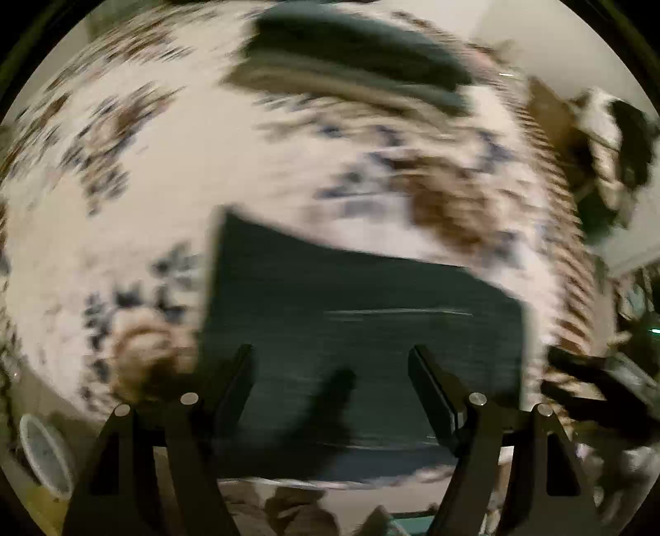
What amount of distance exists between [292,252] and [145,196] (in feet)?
0.577

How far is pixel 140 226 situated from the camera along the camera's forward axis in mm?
200

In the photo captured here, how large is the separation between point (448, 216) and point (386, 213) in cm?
7.7

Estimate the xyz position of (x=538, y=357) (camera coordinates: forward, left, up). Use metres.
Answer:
(0.225, -0.262, -0.099)

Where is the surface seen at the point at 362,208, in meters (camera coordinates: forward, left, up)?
(0.235, -0.031, 0.069)

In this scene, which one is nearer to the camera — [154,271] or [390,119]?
[154,271]

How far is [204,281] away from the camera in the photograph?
0.205 meters

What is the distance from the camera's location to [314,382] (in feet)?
0.636

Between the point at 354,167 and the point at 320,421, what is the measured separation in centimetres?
24.3

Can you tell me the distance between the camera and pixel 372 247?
230 mm

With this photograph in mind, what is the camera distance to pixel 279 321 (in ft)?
0.669

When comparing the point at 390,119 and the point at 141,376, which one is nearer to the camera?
the point at 141,376

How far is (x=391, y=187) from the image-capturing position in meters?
0.246

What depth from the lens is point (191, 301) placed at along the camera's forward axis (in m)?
0.202

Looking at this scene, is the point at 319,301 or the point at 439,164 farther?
the point at 439,164

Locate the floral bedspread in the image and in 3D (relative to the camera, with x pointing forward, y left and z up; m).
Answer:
[173,173], at (0.214, 0.168, 0.113)

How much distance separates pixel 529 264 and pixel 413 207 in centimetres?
19.3

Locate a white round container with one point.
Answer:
(45, 458)

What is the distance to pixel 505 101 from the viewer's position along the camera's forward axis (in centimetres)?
44.2
